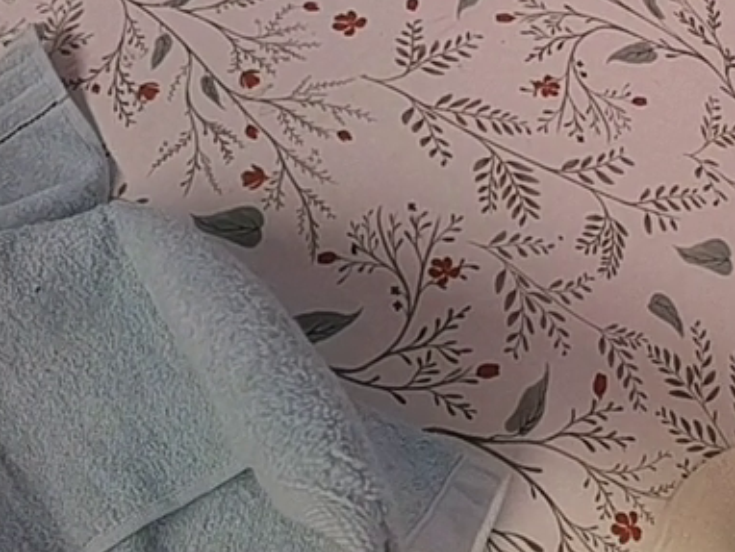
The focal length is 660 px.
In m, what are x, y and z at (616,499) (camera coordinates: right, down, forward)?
(0.105, 0.095, 0.254)

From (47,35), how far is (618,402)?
35.2cm

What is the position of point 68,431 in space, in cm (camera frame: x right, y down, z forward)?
(-12.1, 6.4, 24.3)

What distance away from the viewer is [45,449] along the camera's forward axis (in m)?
0.24

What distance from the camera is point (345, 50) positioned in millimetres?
319

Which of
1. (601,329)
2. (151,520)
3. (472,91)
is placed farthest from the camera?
(472,91)

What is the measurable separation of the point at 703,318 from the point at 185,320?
0.23m

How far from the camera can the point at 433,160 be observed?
0.30 m

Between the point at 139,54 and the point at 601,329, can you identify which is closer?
the point at 601,329

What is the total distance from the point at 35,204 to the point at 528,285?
229mm

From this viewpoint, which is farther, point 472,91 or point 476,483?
point 472,91

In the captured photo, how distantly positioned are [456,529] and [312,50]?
235 millimetres

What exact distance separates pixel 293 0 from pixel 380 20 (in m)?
0.05

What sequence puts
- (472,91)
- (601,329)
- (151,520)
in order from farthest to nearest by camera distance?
(472,91) → (601,329) → (151,520)

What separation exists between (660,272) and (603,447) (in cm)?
8.6

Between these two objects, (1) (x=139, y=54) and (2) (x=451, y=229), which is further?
(1) (x=139, y=54)

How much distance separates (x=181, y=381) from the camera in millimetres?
246

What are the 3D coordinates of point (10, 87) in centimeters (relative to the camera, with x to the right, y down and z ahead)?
(-19.3, -10.0, 30.7)

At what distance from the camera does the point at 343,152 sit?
30.1cm

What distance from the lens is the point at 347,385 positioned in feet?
0.88

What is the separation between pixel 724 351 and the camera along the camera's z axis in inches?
10.74

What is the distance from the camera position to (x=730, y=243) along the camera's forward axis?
28.9cm

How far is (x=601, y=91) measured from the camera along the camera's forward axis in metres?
0.31
